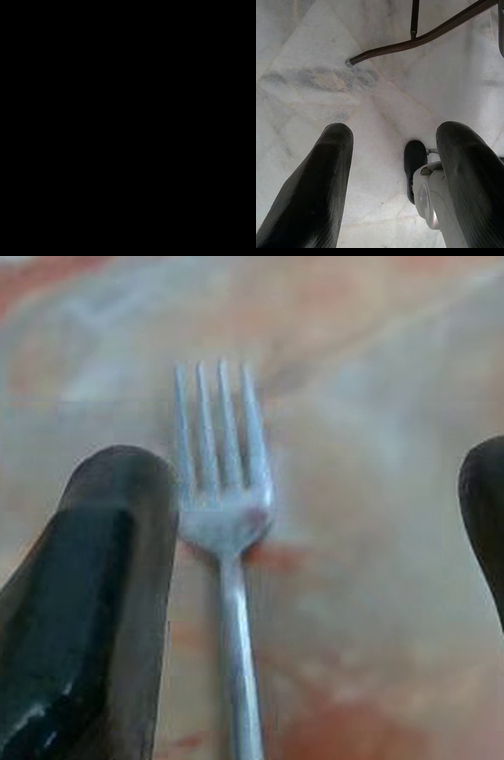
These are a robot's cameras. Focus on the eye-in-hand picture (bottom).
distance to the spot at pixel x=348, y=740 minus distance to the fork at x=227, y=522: -31 mm
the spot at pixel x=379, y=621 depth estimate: 141 mm
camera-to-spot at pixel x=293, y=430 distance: 176 mm
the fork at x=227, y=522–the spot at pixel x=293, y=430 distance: 33 mm
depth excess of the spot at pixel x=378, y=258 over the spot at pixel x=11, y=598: 156 mm
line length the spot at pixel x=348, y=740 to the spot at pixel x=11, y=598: 83 mm
